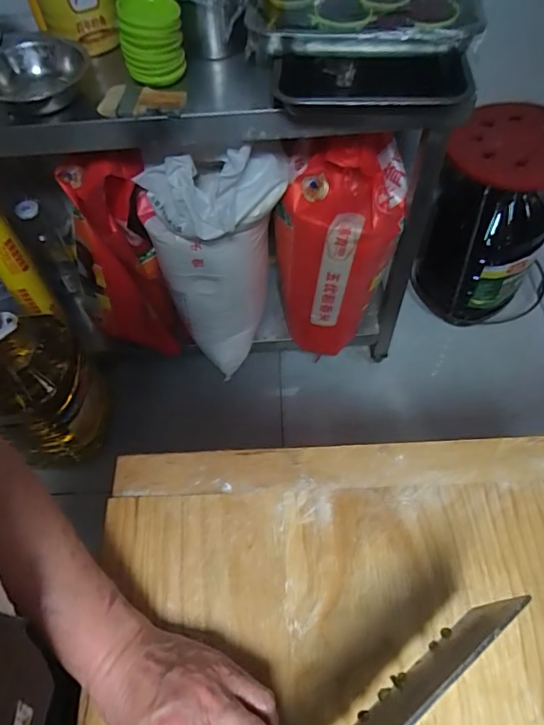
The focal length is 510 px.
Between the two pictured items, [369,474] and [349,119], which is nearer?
[369,474]

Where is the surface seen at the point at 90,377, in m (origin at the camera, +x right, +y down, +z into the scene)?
(-0.468, 0.038, 1.315)

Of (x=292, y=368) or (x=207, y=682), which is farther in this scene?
(x=292, y=368)

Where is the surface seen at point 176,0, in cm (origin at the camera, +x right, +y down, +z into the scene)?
(-14.0, -52.9, 74.4)

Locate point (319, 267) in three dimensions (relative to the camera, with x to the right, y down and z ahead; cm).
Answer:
(10.3, -20.4, 109.4)

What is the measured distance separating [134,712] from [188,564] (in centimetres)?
10.8

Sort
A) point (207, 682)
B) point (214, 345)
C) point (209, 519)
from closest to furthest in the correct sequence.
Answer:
point (207, 682) < point (209, 519) < point (214, 345)

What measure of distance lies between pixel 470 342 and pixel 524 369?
179 millimetres

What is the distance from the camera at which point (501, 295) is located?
4.613 feet

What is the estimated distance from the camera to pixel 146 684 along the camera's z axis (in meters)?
0.305

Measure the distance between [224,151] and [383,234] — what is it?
0.353m

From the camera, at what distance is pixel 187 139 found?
820mm

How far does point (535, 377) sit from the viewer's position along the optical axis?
1.563 metres

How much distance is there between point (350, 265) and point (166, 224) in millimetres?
378

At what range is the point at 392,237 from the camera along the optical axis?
1.047 meters

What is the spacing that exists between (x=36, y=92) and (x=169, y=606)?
0.743 m

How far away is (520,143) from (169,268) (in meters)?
0.862

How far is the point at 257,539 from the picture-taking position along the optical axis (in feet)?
1.317

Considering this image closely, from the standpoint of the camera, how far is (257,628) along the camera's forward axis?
36.7cm

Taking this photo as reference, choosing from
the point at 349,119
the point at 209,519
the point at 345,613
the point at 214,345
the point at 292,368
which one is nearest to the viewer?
the point at 345,613

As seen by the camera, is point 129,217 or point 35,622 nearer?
point 35,622

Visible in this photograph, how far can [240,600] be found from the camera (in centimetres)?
37.7

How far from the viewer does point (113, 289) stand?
1099 mm
